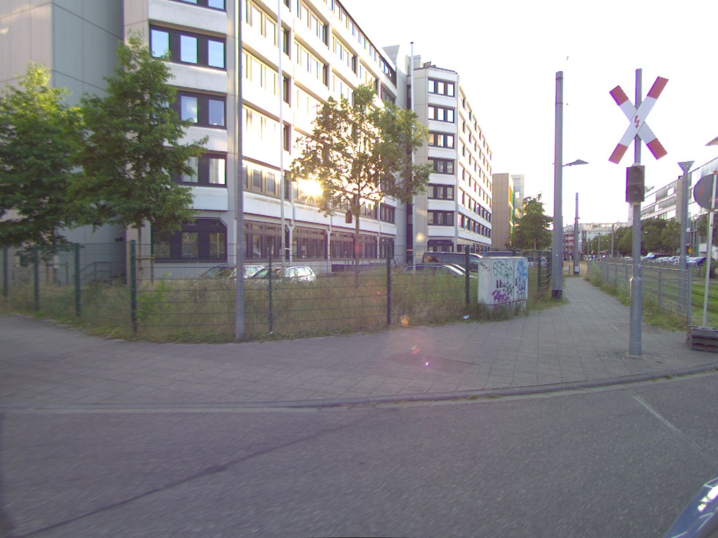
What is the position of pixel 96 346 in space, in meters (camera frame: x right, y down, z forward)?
(-4.21, 1.21, 7.19)

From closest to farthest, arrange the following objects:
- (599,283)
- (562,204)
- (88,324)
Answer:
(88,324)
(562,204)
(599,283)

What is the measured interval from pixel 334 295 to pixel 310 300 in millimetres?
764

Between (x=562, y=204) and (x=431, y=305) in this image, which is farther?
(x=562, y=204)

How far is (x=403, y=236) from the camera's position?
56.1m

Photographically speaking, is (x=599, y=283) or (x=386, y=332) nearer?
(x=386, y=332)

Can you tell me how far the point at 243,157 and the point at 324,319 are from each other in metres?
3.27

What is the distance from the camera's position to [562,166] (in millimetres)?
14604

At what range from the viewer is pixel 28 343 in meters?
7.54

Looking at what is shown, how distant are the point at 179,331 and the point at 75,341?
1.68 meters

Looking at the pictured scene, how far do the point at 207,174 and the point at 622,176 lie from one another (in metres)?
22.0

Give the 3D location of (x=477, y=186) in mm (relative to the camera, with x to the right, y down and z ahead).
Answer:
(20303, -13529, 75823)

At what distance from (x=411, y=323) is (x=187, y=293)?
4.80 m

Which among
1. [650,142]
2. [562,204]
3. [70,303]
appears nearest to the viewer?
[650,142]

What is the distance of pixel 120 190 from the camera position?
1263cm

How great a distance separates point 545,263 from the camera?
1486 cm

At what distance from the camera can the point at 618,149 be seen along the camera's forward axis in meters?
7.12

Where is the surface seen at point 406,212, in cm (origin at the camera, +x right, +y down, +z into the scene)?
(613, -698, 5726)

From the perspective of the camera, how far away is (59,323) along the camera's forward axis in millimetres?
9578

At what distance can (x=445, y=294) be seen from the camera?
1068 centimetres

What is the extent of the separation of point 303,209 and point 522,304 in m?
22.7

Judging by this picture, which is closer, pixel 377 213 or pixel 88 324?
pixel 88 324

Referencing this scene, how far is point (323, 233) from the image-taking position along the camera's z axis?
35933 millimetres
